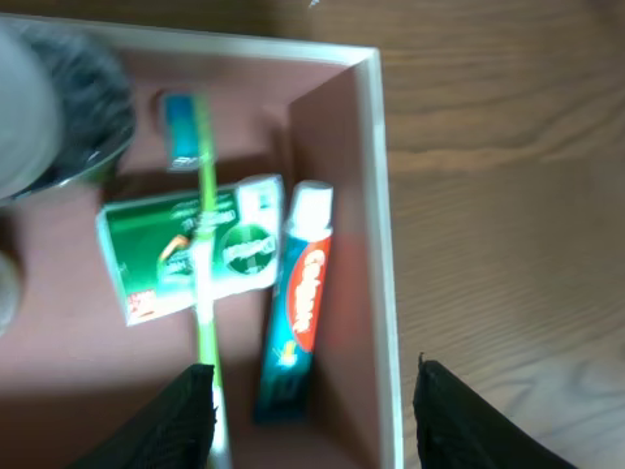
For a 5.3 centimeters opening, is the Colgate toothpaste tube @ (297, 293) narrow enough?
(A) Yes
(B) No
A
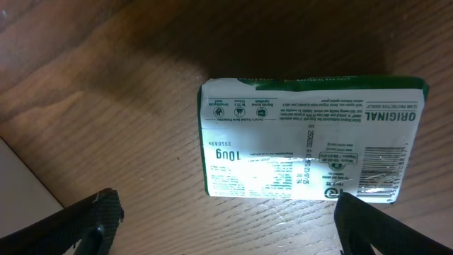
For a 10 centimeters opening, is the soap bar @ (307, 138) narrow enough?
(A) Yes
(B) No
A
